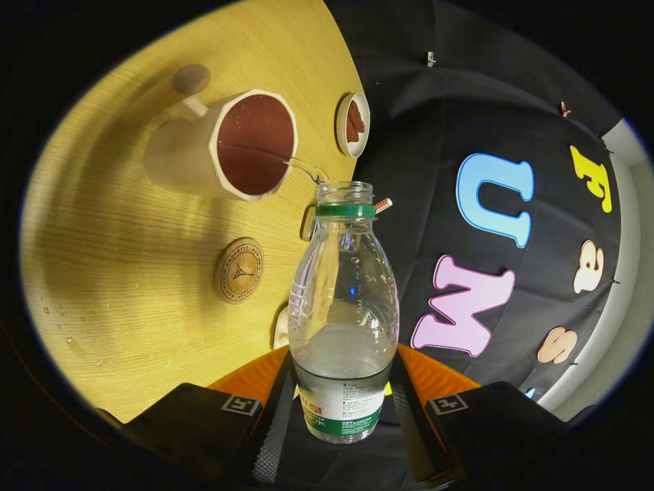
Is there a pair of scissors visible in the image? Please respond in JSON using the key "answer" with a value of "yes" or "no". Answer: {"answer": "no"}
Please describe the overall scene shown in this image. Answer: A gripper holds a clear plastic bottle, partly filled with clear liquid, close to a mug on a light wooden surface. A round coaster and a small dish also rest on the surface. Colorful letters are displayed against a black cloth backdrop.
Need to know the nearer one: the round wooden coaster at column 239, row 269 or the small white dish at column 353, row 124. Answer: round wooden coaster
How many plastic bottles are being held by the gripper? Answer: The gripper is holding one plastic bottle.
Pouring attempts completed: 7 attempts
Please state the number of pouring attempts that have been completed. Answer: 7 attempts
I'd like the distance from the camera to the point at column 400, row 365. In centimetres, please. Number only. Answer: 10.4
